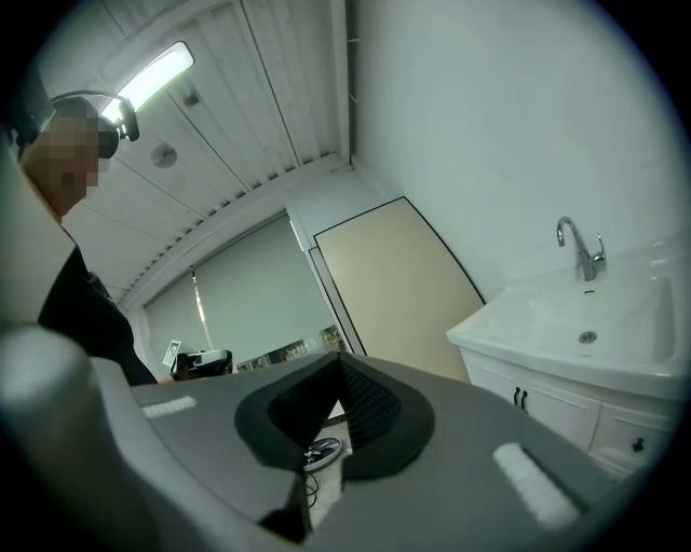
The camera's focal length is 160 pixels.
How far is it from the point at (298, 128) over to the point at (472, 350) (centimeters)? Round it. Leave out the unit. 232
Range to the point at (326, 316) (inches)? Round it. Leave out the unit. 74
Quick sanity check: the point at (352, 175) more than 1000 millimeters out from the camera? yep
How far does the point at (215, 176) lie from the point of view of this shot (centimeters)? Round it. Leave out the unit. 141
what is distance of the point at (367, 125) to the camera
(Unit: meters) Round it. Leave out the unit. 1.28
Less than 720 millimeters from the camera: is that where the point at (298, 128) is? nope
